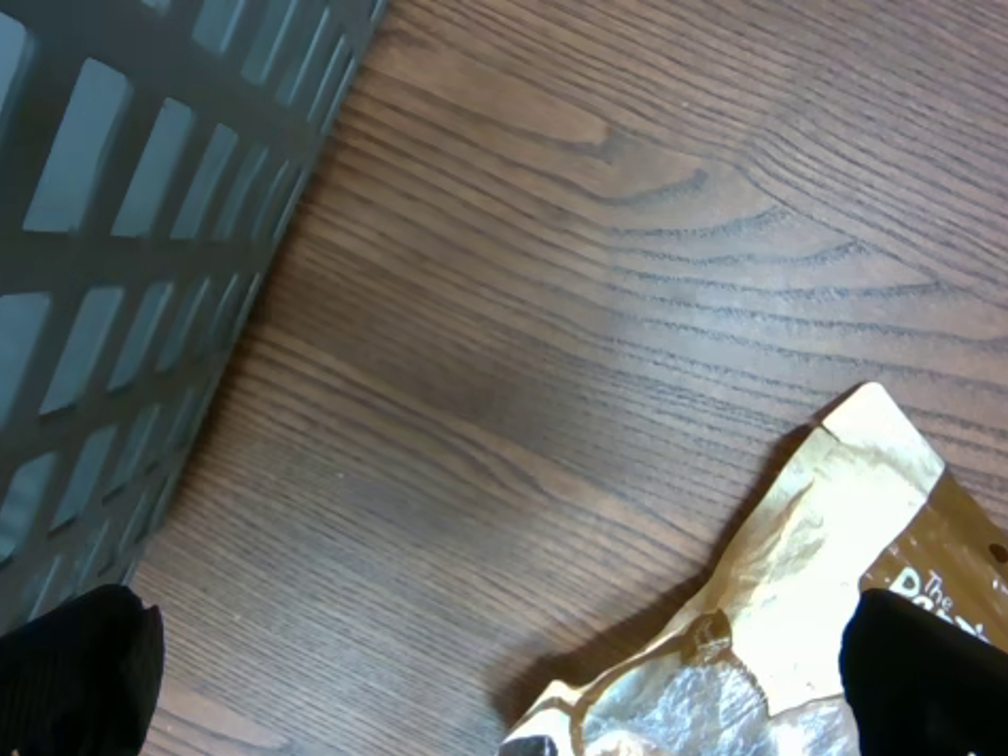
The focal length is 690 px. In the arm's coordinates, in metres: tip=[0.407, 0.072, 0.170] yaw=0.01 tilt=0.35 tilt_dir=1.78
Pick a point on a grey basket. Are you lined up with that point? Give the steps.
Grey basket: at (58, 147)
Where the gripper would land: (507, 418)
Error right in the picture: about -0.058 m
Error up in the picture: about 0.066 m
Picture right, in the arm's axes = (cos(yaw), sin(yaw)) = (cos(0.01), sin(0.01)) = (1.000, 0.010)
Picture up, in the arm's axes = (-sin(yaw), cos(yaw)) = (-0.010, 1.000)
Move = error right * picture right + error up * picture up = -0.058 * (1.000, 0.010) + 0.066 * (-0.010, 1.000) = (-0.059, 0.065) m
Target = tip + move = (0.407, 0.072) + (-0.059, 0.065) = (0.348, 0.137) m
Distance to move = sqrt((-0.059)^2 + 0.065^2) = 0.088 m
Lined up (within 0.02 m)? 0.088 >= 0.02, so no
